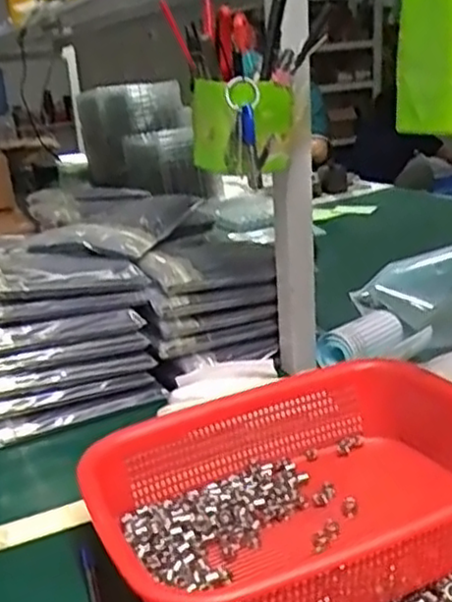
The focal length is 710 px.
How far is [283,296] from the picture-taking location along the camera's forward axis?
80.1cm

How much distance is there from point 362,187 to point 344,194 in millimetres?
119

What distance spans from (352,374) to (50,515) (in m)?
0.275

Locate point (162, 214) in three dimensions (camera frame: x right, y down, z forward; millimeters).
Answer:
(-78, -105, 878)

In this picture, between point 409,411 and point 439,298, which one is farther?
point 439,298

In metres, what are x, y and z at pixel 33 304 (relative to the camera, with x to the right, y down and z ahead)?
(-0.192, 0.004, 0.707)

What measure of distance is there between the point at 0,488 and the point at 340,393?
369 mm

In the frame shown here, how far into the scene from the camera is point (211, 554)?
1.574ft

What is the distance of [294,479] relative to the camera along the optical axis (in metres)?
0.556

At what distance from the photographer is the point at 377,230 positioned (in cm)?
176.8

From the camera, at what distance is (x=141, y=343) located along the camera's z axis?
745mm

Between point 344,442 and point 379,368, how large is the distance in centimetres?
7.1

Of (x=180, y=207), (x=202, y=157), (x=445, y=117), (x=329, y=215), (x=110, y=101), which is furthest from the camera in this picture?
(x=110, y=101)

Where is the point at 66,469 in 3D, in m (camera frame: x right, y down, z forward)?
(-0.166, 0.176, 0.728)

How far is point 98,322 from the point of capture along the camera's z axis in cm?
73.1

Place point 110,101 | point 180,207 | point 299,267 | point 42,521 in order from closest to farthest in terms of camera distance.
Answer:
point 42,521 → point 299,267 → point 180,207 → point 110,101

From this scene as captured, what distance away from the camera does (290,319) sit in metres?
0.817

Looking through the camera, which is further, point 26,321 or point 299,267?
point 299,267

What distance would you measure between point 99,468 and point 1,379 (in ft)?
0.747

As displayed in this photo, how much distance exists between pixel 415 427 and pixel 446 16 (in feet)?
1.118

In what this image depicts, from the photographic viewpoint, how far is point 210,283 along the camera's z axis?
75.3 centimetres

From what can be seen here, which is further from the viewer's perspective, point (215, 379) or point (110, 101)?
point (110, 101)

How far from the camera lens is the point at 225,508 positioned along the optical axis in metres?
0.525
